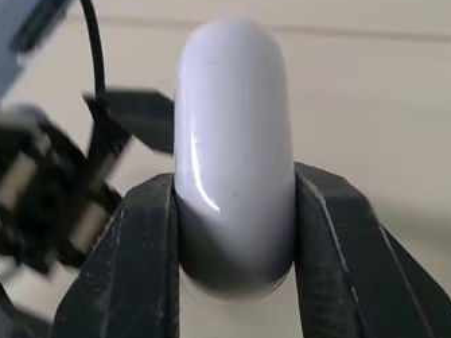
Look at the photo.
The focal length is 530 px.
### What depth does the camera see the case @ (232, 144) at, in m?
Approximately 0.087 meters.

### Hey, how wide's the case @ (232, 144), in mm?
My estimate is 20 millimeters.

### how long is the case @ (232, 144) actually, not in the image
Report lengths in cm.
5.2 centimeters.

